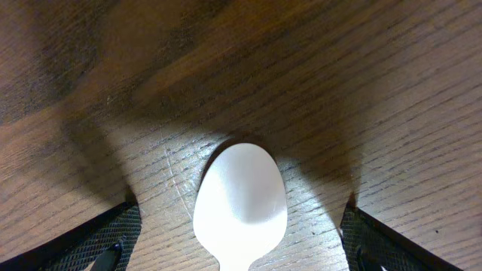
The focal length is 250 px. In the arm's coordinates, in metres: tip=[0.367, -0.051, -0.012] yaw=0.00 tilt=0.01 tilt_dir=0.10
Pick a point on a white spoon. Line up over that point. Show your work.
White spoon: pixel (239, 221)
Spot straight below the gripper: (238, 224)
Error right in the picture ~ 0.001 m
Error up in the picture ~ 0.005 m
Picture right, in the arm's axes = (cos(yaw), sin(yaw)) = (cos(0.00), sin(0.00)) = (1.000, 0.000)
Picture up, in the arm's axes = (-sin(yaw), cos(yaw)) = (0.000, 1.000)
Move = error right * picture right + error up * picture up = 0.001 * (1.000, 0.000) + 0.005 * (0.000, 1.000) = (0.001, 0.005) m
Goal = tip + move = (0.367, -0.051) + (0.001, 0.005) = (0.368, -0.046) m
Distance to move = sqrt(0.001**2 + 0.005**2) = 0.005 m
Lined up already (within 0.02 m)? 0.005 < 0.02, so yes
